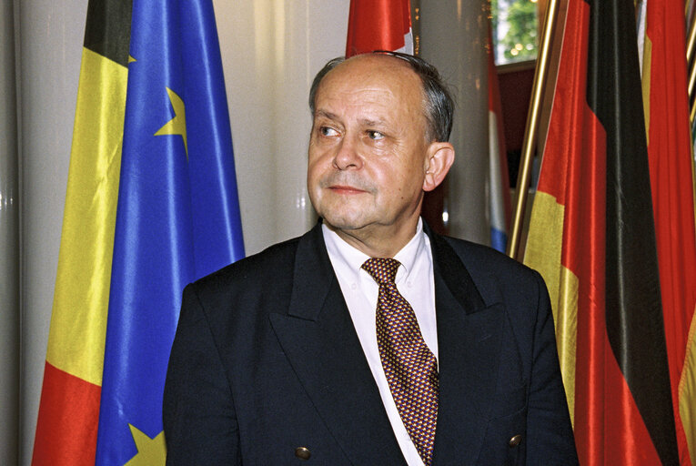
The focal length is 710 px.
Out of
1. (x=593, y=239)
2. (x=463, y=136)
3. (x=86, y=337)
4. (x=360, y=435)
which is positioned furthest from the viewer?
(x=463, y=136)

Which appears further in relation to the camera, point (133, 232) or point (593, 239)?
point (593, 239)

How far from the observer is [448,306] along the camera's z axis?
1564mm

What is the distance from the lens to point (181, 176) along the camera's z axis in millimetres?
1893

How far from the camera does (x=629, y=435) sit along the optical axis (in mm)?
2141

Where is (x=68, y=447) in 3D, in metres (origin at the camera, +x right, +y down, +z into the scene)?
(-0.71, 0.54, 1.80)

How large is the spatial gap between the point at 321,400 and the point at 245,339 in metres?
0.19

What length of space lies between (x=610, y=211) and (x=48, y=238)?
5.58 ft

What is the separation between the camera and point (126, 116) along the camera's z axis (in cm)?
184

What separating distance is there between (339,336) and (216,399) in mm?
272

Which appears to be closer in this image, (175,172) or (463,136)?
(175,172)

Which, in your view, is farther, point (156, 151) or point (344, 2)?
point (344, 2)

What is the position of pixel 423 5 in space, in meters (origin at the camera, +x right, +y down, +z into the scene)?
(0.30, -0.89, 2.79)

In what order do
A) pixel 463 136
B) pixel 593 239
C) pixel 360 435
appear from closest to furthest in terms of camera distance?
pixel 360 435 < pixel 593 239 < pixel 463 136

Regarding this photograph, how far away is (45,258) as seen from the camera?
2055 mm

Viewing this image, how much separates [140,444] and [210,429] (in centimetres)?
61

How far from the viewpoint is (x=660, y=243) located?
2.28 m

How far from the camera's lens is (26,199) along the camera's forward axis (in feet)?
6.74

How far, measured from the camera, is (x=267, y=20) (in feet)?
8.61

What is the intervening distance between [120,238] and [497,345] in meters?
0.98

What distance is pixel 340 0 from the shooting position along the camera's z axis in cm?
258

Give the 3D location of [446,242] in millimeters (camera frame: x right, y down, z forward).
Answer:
(240, 23, 1734)

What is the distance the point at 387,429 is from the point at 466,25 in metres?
1.92
